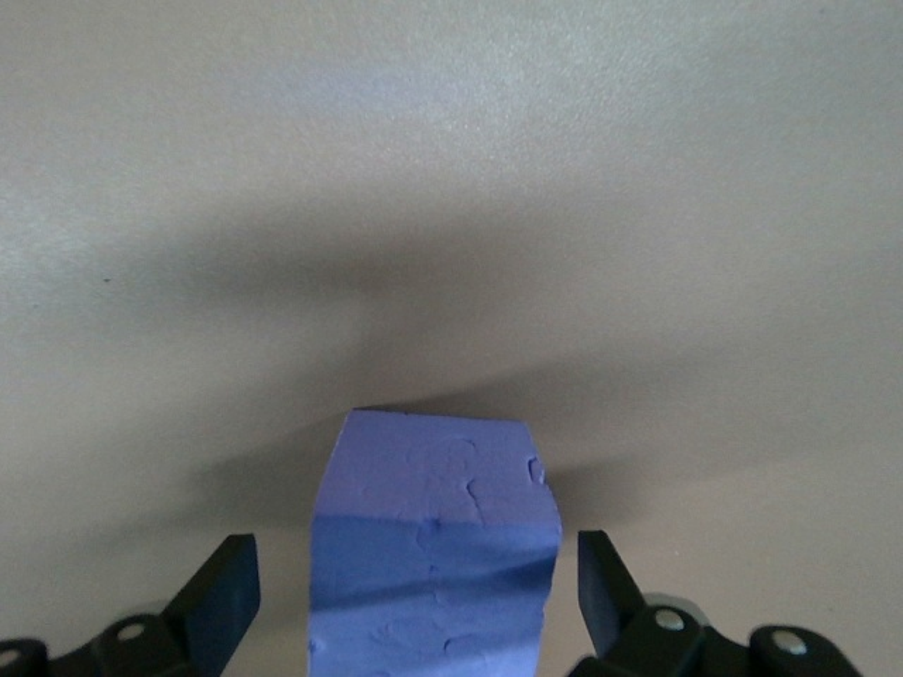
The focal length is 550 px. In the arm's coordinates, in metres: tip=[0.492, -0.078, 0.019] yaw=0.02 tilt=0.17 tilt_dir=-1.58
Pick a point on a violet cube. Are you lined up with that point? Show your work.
Violet cube: pixel (436, 559)
Going straight down, the gripper lands at: (418, 539)
Error right in the picture ≈ 0.006 m
Error up in the picture ≈ 0.015 m, ignoring height (the point only appears below the landing spot because of the viewpoint)
Picture right, in the arm's axes = (cos(yaw), sin(yaw)) = (cos(0.02), sin(0.02)) = (1.000, 0.020)
Picture up, in the arm's axes = (-sin(yaw), cos(yaw)) = (-0.020, 1.000)
Move = error right × picture right + error up × picture up = 0.006 × (1.000, 0.020) + 0.015 × (-0.020, 1.000) = (0.006, 0.015) m
Goal = tip + move = (0.492, -0.078) + (0.006, 0.015) = (0.498, -0.063) m
Length of the move = √(0.006² + 0.015²) = 0.016 m
Lined up (within 0.02 m)? 0.016 < 0.02, so yes
